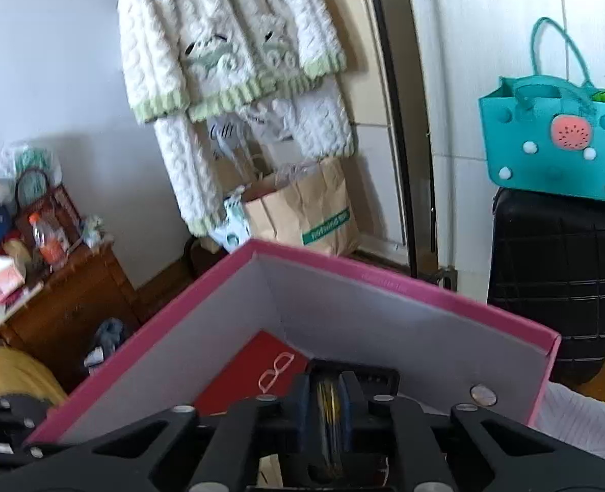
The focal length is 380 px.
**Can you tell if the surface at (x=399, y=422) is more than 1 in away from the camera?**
Yes.

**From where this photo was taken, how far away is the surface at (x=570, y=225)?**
I'd estimate 60.4 cm.

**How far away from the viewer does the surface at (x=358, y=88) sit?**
Around 108.9 cm.

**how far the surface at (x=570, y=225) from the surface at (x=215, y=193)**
About 84.2 cm apart.

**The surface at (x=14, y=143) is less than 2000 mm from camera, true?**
Yes.

